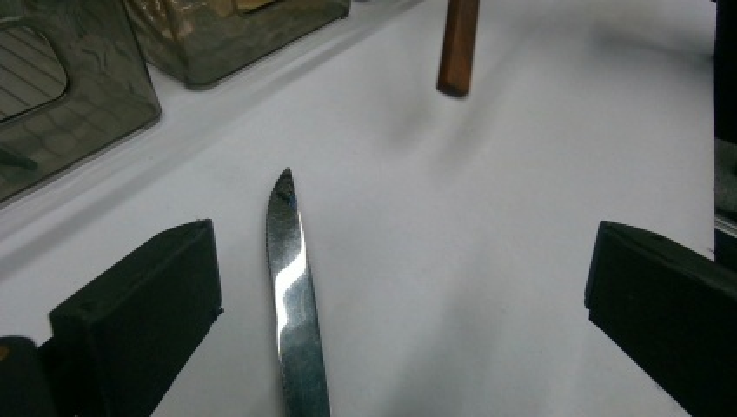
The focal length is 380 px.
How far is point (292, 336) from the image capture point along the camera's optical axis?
0.127m

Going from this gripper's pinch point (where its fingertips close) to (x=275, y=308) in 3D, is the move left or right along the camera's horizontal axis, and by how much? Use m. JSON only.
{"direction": "left", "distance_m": 0.043}

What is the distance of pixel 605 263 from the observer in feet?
0.244

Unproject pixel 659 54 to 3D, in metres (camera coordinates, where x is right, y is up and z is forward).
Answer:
(0.246, 0.130, 0.316)

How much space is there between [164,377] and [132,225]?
10.4cm

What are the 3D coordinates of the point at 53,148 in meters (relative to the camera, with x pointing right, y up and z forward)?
(-0.130, 0.025, 0.154)

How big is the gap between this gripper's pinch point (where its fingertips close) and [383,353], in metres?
0.047

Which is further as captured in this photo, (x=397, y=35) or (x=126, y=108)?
(x=397, y=35)

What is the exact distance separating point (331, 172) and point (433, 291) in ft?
0.245

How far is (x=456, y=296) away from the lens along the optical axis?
0.487ft

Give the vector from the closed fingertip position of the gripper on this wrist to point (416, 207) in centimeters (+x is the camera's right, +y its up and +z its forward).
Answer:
(1.3, 0.8, 6.2)

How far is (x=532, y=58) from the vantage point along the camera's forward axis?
28.5 centimetres

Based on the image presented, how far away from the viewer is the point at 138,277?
65mm

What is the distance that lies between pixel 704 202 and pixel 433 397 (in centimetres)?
19.0

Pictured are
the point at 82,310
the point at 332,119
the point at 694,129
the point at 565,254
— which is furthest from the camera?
the point at 694,129

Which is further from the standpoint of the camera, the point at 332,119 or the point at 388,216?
the point at 332,119

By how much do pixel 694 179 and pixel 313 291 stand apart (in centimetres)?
22.4

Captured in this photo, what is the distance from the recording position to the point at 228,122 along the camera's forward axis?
0.651 ft

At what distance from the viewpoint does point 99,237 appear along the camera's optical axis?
14.7 cm

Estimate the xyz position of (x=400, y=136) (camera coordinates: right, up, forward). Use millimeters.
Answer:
(18, 40, 207)

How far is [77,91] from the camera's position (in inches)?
5.95

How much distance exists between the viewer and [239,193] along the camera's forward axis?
0.169m

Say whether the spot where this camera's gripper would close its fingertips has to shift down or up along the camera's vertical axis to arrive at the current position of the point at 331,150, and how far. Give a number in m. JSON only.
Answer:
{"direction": "up", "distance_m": 0.037}

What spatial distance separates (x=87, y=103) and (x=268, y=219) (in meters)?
0.091

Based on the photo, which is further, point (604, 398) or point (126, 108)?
point (126, 108)

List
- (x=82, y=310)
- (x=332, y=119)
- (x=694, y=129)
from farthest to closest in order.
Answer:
(x=694, y=129)
(x=332, y=119)
(x=82, y=310)

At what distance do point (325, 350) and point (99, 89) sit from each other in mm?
143
